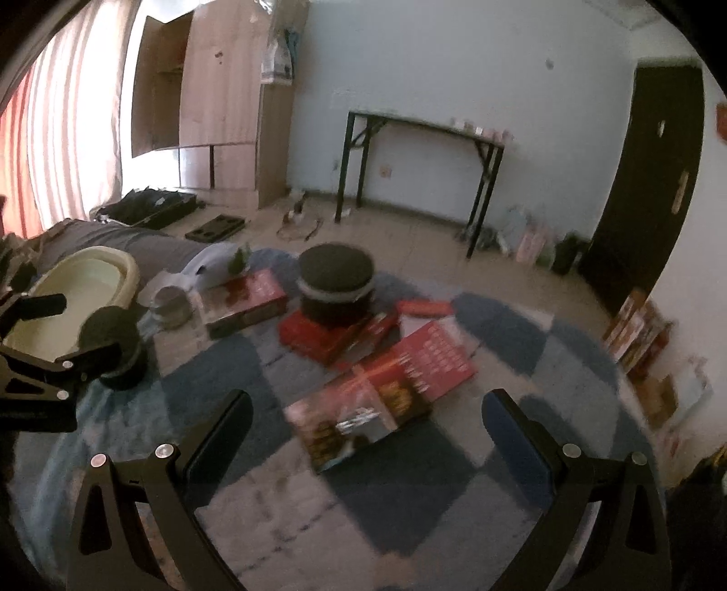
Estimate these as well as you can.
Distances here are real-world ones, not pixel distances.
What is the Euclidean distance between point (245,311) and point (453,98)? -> 1.86 m
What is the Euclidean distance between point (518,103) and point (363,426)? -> 2.04 m
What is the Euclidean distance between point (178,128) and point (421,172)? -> 1.82 m
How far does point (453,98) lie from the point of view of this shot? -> 1.34 m
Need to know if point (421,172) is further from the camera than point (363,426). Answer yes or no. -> yes
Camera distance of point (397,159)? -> 1.71 m
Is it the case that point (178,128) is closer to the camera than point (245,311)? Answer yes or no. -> no
